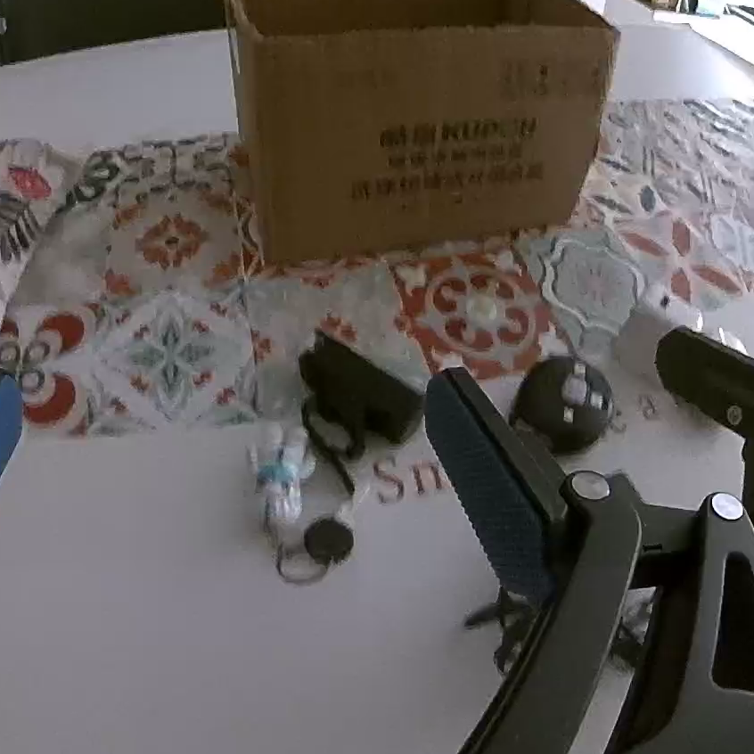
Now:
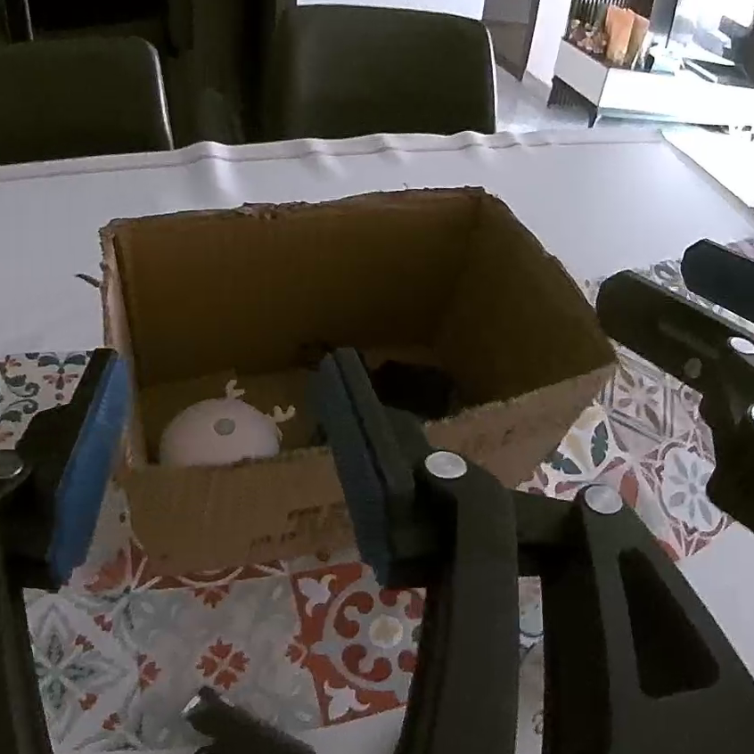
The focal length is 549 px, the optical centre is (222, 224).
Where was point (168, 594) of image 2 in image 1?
[279, 283]
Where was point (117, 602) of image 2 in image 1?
[231, 291]
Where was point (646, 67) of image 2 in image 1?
[690, 9]
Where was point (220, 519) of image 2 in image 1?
[328, 129]
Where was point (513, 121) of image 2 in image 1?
hidden
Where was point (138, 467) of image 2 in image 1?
[268, 38]
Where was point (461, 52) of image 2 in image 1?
out of view
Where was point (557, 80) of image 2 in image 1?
hidden
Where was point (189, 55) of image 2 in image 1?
hidden
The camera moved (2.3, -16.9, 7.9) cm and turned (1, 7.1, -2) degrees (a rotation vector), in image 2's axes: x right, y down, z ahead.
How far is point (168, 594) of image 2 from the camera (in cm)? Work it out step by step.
In image 1: (279, 283)
Lens distortion: too large to triangulate
Depth ≈ 26.1 cm
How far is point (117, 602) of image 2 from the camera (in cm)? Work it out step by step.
In image 1: (231, 291)
Lens distortion: too large to triangulate
Depth ≈ 25.5 cm
